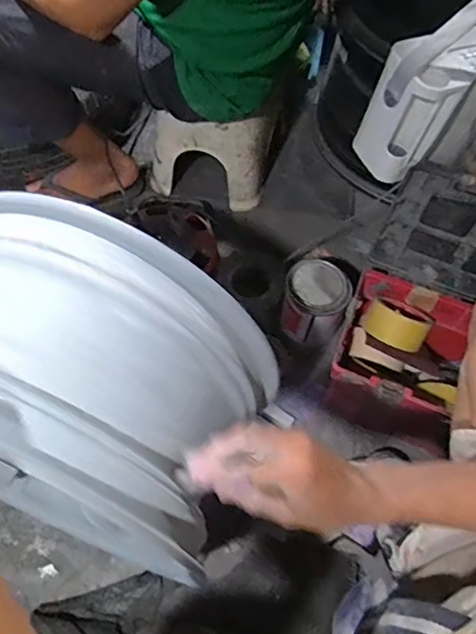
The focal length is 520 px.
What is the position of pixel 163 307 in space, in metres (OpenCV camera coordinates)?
(-0.073, -0.009, 0.493)

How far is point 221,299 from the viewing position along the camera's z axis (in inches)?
20.45

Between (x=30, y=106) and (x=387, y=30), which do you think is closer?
(x=30, y=106)

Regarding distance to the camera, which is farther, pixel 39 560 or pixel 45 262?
pixel 39 560

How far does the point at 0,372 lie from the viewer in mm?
432

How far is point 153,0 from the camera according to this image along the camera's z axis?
0.727 m

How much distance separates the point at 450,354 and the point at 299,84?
0.635 m

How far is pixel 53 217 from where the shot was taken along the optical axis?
50.1 centimetres

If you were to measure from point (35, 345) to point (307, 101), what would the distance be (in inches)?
37.36

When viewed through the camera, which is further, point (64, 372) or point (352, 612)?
point (352, 612)

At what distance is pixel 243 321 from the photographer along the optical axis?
21.13 inches

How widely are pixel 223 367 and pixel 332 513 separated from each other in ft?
0.564

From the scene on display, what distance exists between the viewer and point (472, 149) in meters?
0.667

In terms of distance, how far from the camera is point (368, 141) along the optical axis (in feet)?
2.369

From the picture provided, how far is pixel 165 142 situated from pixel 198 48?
0.812 feet

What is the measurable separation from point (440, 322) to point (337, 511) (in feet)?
1.618

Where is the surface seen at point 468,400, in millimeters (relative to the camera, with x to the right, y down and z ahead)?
(252, 92, 599)

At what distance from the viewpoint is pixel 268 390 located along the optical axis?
2.117 feet

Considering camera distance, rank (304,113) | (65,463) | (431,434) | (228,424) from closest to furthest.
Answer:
(65,463) → (228,424) → (431,434) → (304,113)

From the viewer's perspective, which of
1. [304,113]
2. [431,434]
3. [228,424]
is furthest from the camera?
[304,113]

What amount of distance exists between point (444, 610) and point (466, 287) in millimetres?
507

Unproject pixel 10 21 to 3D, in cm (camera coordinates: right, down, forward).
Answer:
(-31.4, -40.6, 68.8)

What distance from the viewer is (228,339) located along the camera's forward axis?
53.3cm
